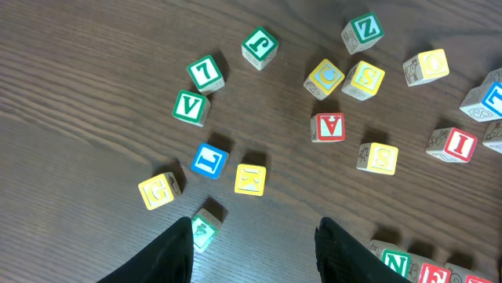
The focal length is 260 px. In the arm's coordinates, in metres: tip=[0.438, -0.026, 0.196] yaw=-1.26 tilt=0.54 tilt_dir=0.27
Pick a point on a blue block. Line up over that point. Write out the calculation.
Blue block: at (209, 160)
Spot straight below the gripper: (247, 188)
Gap right in the image ≈ -0.039 m
Gap up in the image ≈ 0.028 m
Image right, in the arm's axes = (cos(yaw), sin(yaw)) = (cos(-1.26), sin(-1.26)) = (0.306, -0.952)
Image up, in the arm's axes = (-sin(yaw), cos(yaw)) = (0.952, 0.306)
Move = gap right · image right + gap up · image up = -0.039 · (0.306, -0.952) + 0.028 · (0.952, 0.306) = (0.015, 0.046) m
Target = tip + move = (0.438, -0.026) + (0.015, 0.046) = (0.453, 0.020) m
Distance to move = √(0.015² + 0.046²) = 0.048 m
Lined up to begin with (within 0.02 m)? 0.048 ≥ 0.02, so no
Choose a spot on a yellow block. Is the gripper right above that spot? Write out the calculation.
Yellow block: at (252, 173)
Spot straight below the gripper: (247, 188)
Gap right in the image ≈ 0.005 m
Gap up in the image ≈ 0.015 m
Image right, in the arm's axes = (cos(yaw), sin(yaw)) = (cos(-1.26), sin(-1.26)) = (0.306, -0.952)
Image up, in the arm's axes = (-sin(yaw), cos(yaw)) = (0.952, 0.306)
Move = gap right · image right + gap up · image up = 0.005 · (0.306, -0.952) + 0.015 · (0.952, 0.306) = (0.016, 0.000) m
Target = tip + move = (0.438, -0.026) + (0.016, 0.000) = (0.454, -0.026) m
Distance to move = √(0.016² + 0.000²) = 0.016 m
Lined up (within 0.02 m)? 0.016 < 0.02, so yes
